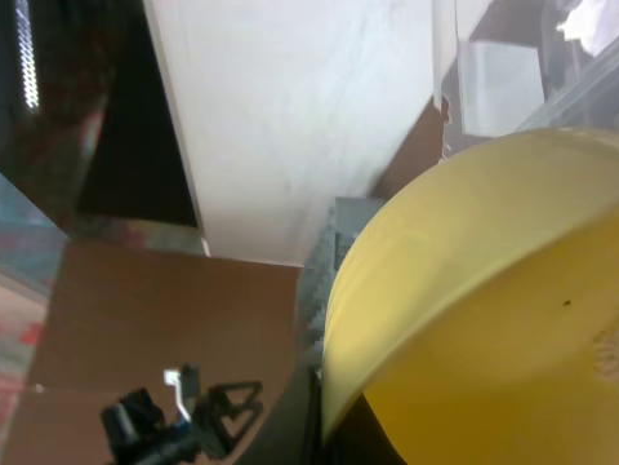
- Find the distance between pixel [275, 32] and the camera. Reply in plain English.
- Along the camera's viewing axis, pixel [275, 32] is 49.7 centimeters out.
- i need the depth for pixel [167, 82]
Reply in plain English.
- In this image, the depth of pixel [167, 82] is roughly 59.5 centimeters.
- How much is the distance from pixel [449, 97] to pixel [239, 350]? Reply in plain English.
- The real-world distance between pixel [449, 97] and pixel [239, 350] is approximately 109.0 centimeters.
